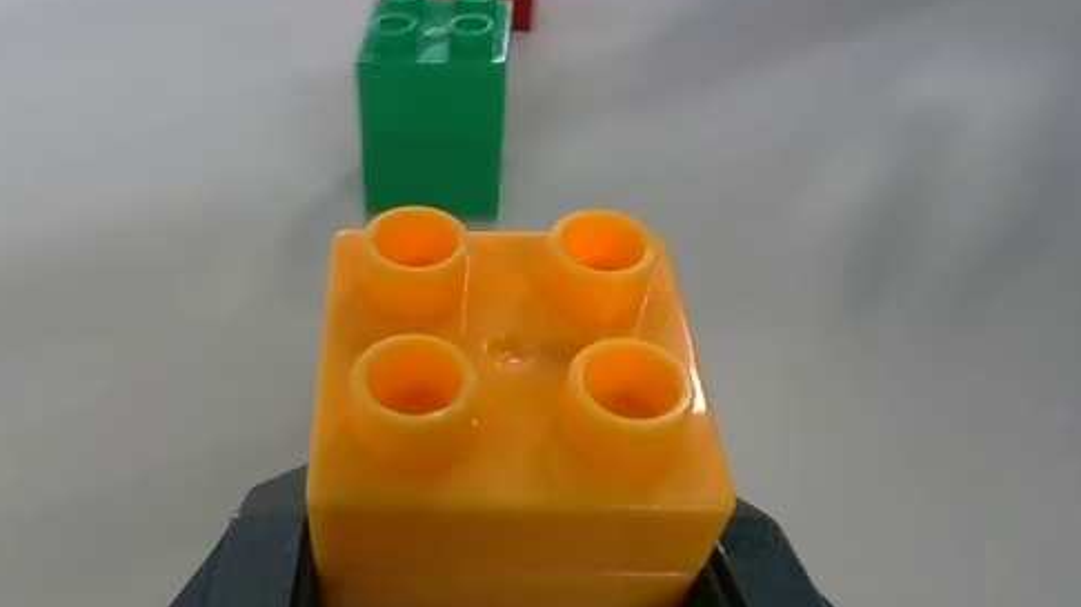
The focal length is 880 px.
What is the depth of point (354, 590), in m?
0.076
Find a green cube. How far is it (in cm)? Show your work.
Location: (432, 54)
Edge pixels: (359, 94), (504, 101)
Span in pixels = sqrt((504 - 359)**2 + (101 - 94)**2) = 145 px
Real span ~ 3.3 cm
Depth = focal length * real span / span in pixels = 880 * 3.3 / 145 = 20.0 cm
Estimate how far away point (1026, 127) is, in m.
0.227
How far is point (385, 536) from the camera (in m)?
0.070
